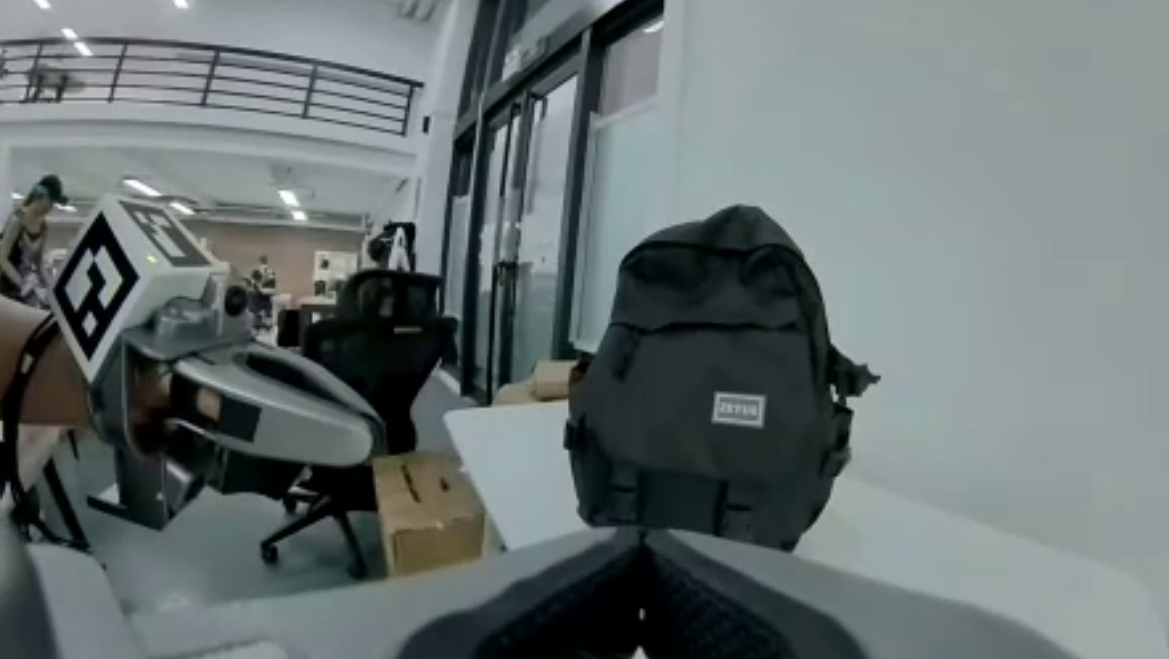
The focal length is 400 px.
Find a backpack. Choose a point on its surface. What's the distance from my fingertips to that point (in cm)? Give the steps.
Where the fingertips would meet: at (606, 525), depth ≈ 10.7 cm
Backpack: at (707, 411), depth ≈ 39.2 cm
Ahead = object depth - fingertip depth = 39.2 - 10.7 = 28.5 cm
Right of the fingertips ≈ 8.3 cm
Down from the fingertips ≈ 2.2 cm
Total distance = √(ahead² + right² + down²) = √(28.5² + 8.3² + 2.2²) = 29.8 cm
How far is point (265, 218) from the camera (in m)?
4.43
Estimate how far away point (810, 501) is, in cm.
40.0
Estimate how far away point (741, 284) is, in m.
0.46
